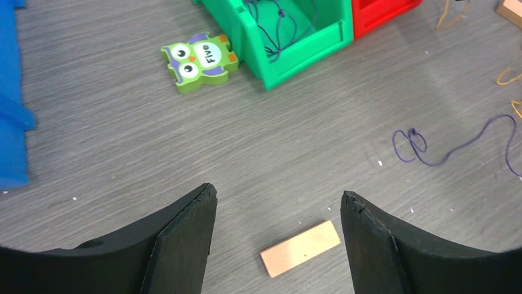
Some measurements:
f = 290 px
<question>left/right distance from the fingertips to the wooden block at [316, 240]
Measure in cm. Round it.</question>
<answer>Right: 3 cm</answer>
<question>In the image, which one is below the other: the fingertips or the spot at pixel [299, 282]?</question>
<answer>The spot at pixel [299, 282]</answer>
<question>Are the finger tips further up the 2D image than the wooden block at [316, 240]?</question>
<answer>Yes</answer>
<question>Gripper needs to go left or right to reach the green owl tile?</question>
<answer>Left</answer>
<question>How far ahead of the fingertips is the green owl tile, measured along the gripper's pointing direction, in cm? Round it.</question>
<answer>19 cm</answer>
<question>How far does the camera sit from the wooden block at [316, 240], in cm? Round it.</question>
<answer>27 cm</answer>
